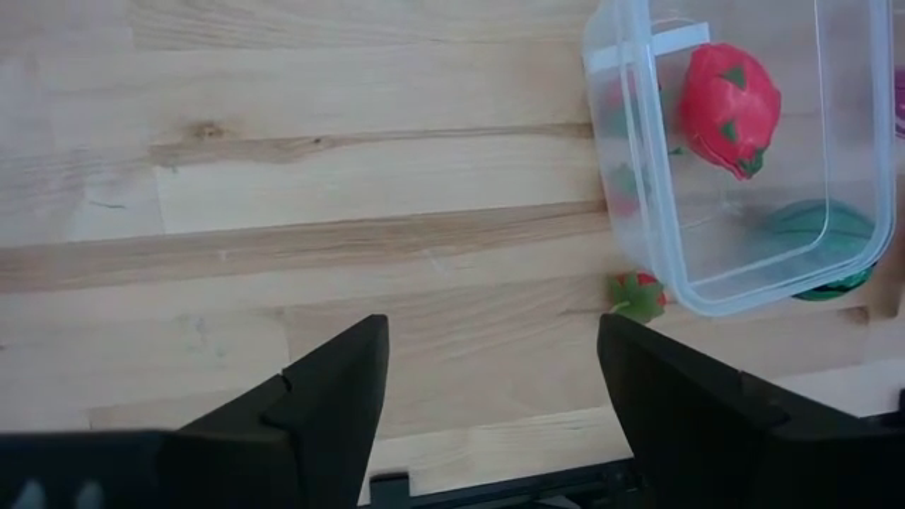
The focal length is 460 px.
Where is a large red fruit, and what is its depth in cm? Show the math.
Pixel: (730, 105)
Edges: (683, 95), (775, 125)
Size in pixels = sqrt((775 - 683)^2 + (125 - 95)^2) = 97 px
Actual size: about 5.2 cm
Distance = focal length * actual size / size in pixels = 460 * 5.2 / 97 = 24.7 cm
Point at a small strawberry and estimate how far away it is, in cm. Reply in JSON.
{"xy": [637, 289], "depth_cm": 27.4}
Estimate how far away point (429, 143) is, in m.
0.261
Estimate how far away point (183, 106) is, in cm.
23.6
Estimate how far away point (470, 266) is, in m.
0.278
